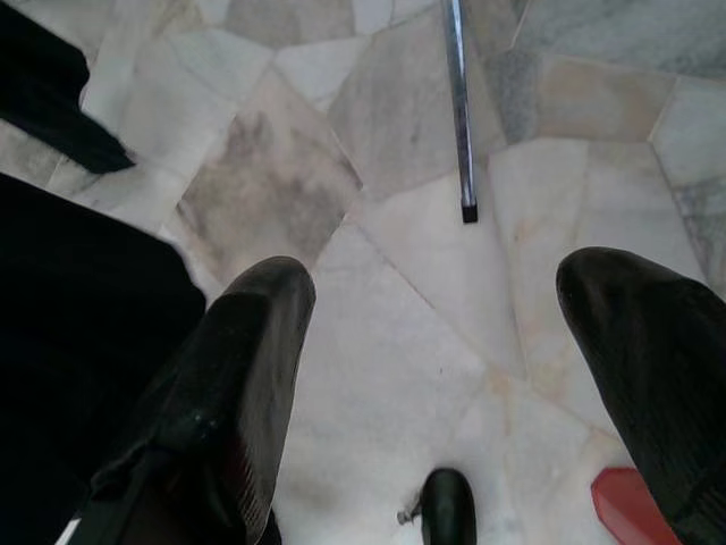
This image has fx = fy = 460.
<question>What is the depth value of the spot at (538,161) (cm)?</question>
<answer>69</answer>
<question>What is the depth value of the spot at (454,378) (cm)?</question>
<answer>66</answer>
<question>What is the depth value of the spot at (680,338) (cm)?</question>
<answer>6</answer>
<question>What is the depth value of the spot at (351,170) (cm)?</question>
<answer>77</answer>
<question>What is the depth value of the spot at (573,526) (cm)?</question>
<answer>59</answer>
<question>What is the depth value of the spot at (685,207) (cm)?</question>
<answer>63</answer>
